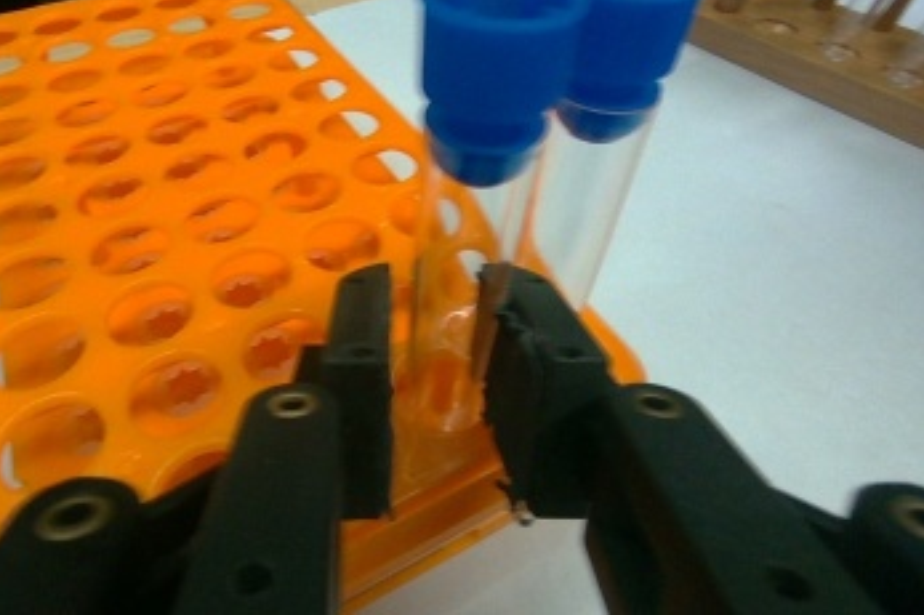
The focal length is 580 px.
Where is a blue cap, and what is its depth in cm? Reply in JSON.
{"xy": [504, 70], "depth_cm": 4.8}
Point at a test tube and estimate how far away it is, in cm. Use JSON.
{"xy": [512, 25], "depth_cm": 4.5}
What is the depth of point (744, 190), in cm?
22.3
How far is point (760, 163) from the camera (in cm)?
23.5
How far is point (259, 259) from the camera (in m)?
0.136
